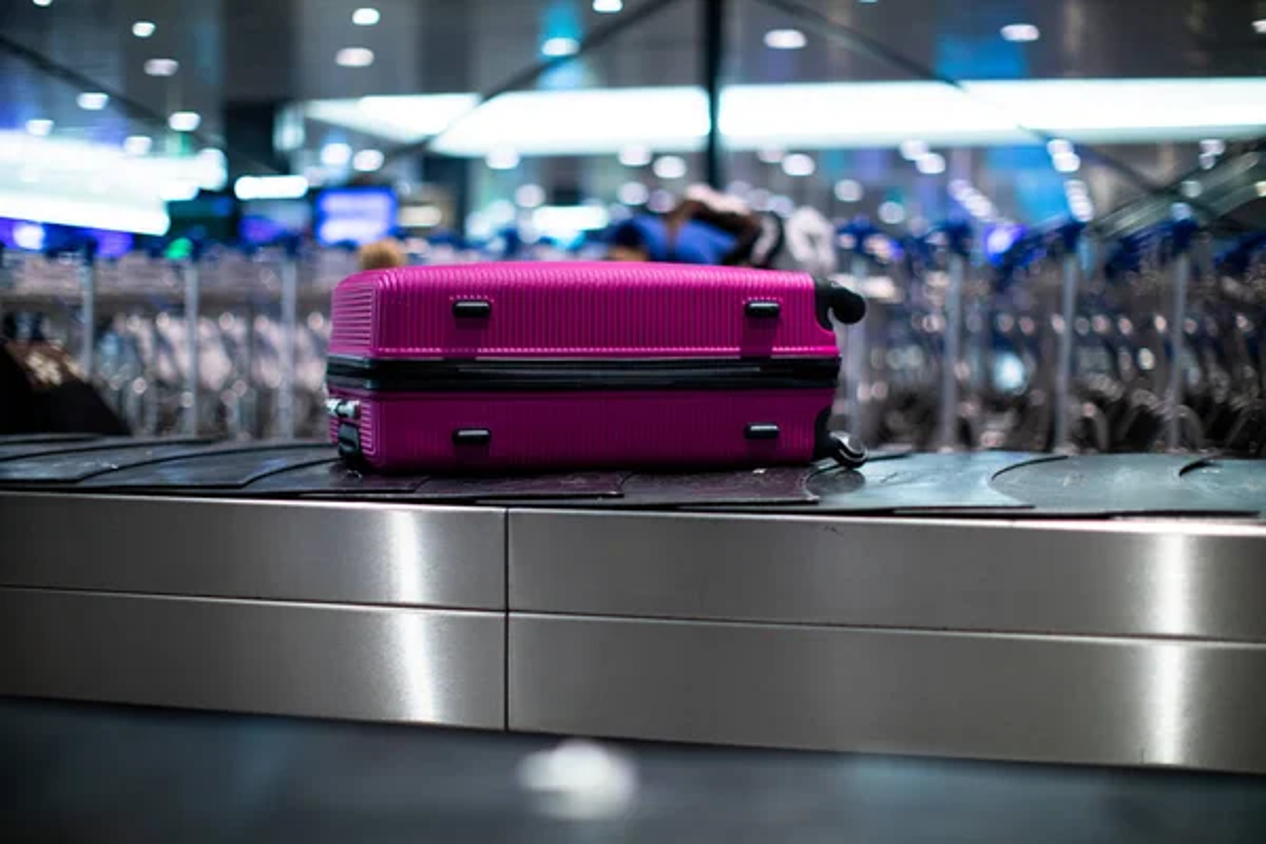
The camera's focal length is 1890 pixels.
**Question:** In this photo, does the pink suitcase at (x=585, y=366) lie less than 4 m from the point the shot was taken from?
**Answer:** Yes

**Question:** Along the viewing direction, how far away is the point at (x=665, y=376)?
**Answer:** About 2.37 m

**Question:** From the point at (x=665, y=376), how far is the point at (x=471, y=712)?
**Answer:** About 0.48 m

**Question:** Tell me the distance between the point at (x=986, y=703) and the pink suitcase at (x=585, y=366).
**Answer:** About 0.64 m

